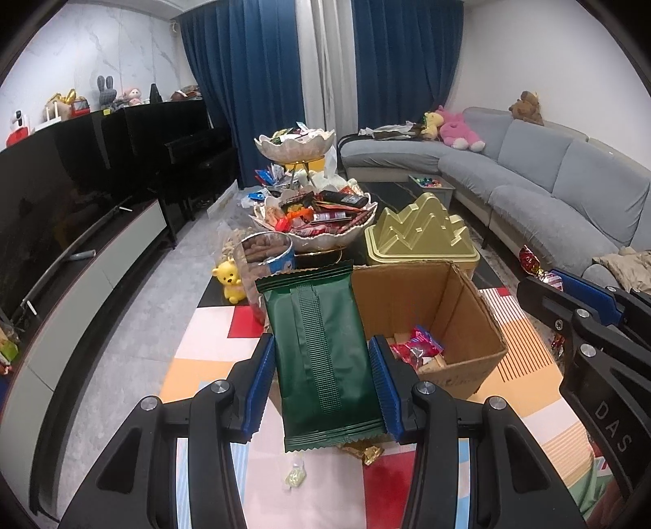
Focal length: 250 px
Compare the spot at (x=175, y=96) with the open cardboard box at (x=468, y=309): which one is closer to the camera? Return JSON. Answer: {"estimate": "open cardboard box at (x=468, y=309)"}
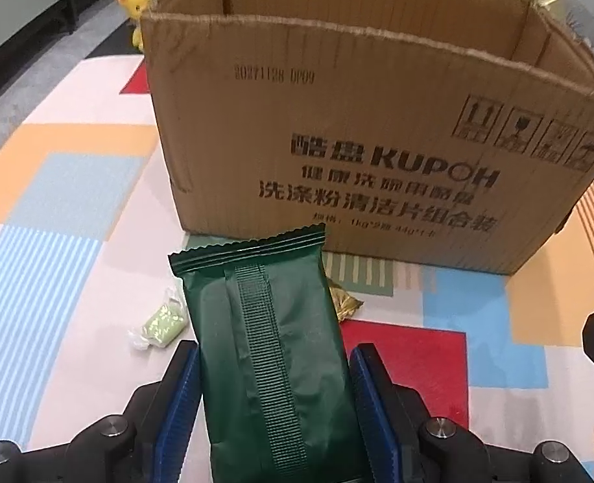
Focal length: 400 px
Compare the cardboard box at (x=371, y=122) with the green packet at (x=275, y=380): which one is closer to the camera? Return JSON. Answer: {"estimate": "green packet"}
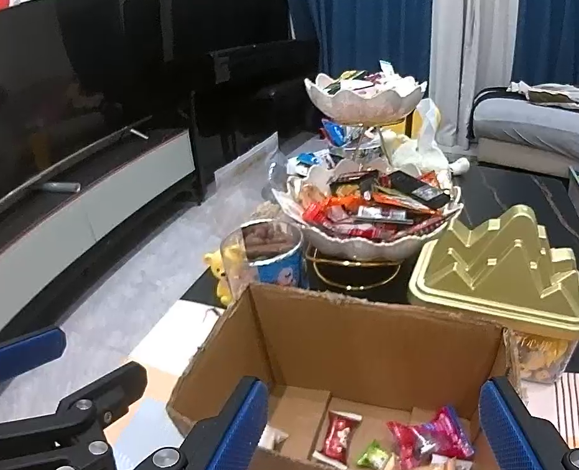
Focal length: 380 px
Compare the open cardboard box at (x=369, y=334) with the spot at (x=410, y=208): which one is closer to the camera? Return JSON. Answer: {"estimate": "open cardboard box at (x=369, y=334)"}
